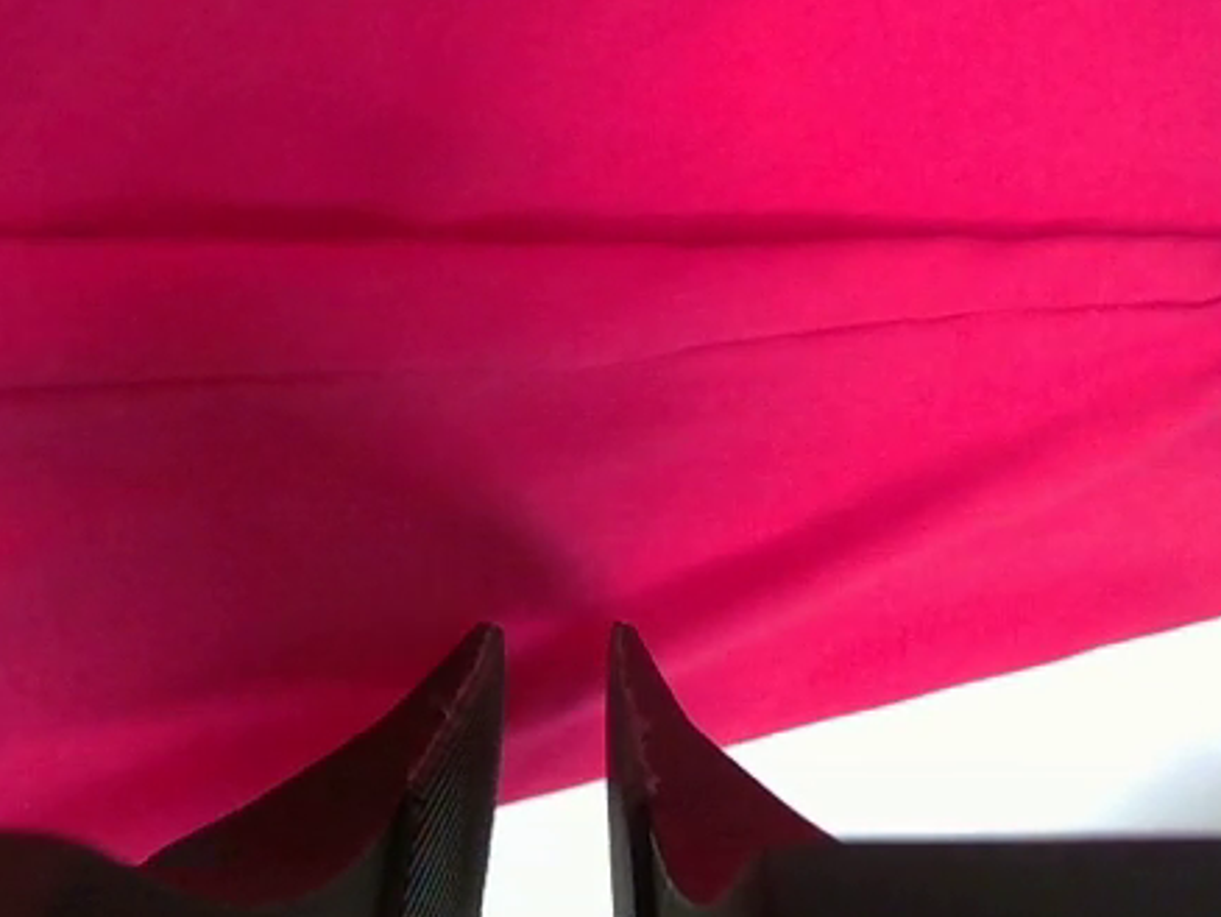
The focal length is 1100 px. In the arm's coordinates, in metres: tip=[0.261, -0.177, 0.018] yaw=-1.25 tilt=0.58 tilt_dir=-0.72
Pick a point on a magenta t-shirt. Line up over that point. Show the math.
Magenta t-shirt: pixel (595, 260)
Where the gripper would land: (517, 601)
Error right in the picture ≈ 0.011 m
Error up in the picture ≈ 0.049 m
Picture right, in the arm's axes = (cos(yaw), sin(yaw)) = (cos(-1.25), sin(-1.25)) = (0.315, -0.949)
Picture up, in the arm's axes = (-sin(yaw), cos(yaw)) = (0.949, 0.315)
Move = error right × picture right + error up × picture up = 0.011 × (0.315, -0.949) + 0.049 × (0.949, 0.315) = (0.050, 0.005) m
Goal = tip + move = (0.261, -0.177) + (0.050, 0.005) = (0.311, -0.172) m
Length of the move = √(0.050² + 0.005²) = 0.050 m
Already lined up (within 0.02 m)? 0.050 ≥ 0.02, so no
